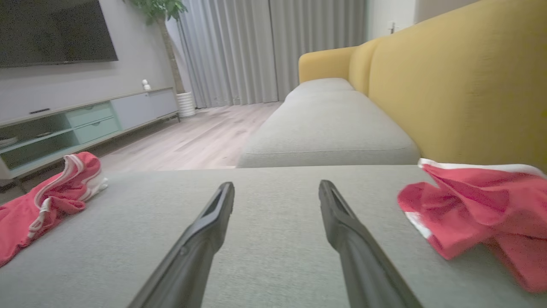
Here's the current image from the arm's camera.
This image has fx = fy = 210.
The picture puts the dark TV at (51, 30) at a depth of 5.9ft.
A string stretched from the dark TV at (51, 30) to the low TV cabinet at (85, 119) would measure 2.9ft.
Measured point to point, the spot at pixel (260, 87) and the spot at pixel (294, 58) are 2.5ft apart.
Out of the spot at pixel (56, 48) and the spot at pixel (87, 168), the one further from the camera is the spot at pixel (56, 48).
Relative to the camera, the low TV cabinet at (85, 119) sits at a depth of 6.1ft.
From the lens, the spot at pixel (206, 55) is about 12.2ft away.
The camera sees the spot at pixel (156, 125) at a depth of 10.3ft.
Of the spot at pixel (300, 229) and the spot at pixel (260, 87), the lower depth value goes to the spot at pixel (300, 229).
